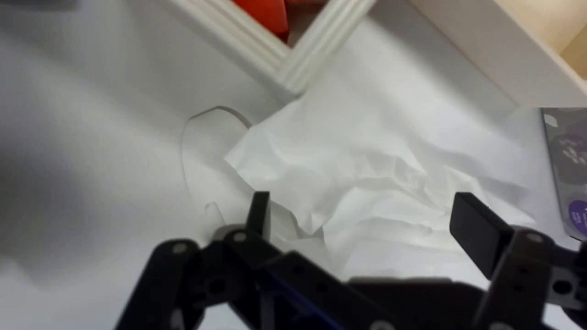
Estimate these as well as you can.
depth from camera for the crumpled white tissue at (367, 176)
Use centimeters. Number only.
24.1
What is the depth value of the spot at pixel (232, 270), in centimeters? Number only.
10.2
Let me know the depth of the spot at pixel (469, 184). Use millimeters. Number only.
251
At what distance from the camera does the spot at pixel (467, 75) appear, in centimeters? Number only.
23.9
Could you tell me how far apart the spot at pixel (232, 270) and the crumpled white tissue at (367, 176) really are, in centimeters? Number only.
15.8
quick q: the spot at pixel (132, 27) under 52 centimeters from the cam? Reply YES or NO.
YES
